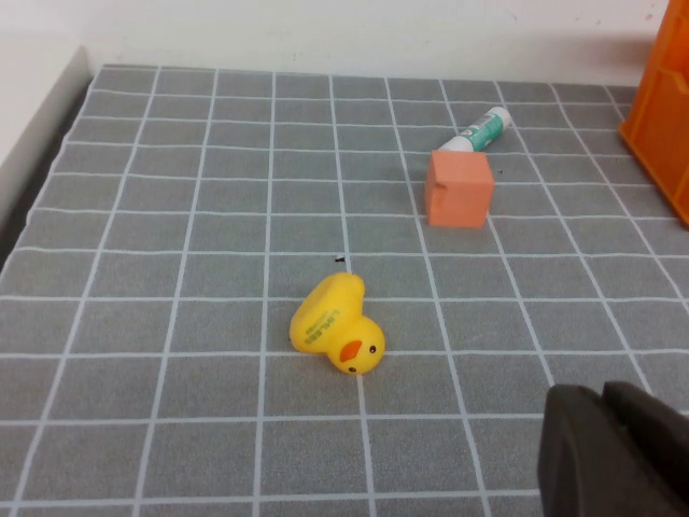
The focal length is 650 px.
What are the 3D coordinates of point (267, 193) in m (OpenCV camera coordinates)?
(-0.051, -0.051, 0.450)

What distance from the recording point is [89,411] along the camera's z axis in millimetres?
311

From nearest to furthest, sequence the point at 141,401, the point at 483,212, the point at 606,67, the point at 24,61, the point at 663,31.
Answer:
1. the point at 141,401
2. the point at 483,212
3. the point at 663,31
4. the point at 24,61
5. the point at 606,67

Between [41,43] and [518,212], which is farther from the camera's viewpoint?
[41,43]

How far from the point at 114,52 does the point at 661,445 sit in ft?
1.968

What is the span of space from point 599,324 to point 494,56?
313 millimetres

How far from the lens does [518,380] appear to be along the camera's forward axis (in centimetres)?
33.6

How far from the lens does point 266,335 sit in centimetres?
35.2

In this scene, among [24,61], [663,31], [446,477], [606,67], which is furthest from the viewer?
[606,67]

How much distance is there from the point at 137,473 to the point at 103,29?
0.435m

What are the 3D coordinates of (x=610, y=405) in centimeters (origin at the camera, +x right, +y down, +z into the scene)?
(4.2, 2.1, 10.1)

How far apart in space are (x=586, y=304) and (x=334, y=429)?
0.563 feet

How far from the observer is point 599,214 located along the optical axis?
446 mm

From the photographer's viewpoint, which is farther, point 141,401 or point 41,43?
point 41,43

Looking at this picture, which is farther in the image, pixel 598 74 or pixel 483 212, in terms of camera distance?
pixel 598 74

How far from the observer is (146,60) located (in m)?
0.595

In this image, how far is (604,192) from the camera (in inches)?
18.38

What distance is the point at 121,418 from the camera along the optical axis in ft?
1.016

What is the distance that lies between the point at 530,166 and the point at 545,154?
2.4 cm

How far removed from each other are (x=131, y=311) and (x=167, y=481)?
11.0cm

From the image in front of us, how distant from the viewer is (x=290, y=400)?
1.054 feet

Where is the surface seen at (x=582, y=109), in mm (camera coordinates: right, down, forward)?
(207, -135, 558)

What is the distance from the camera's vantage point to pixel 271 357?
13.43 inches
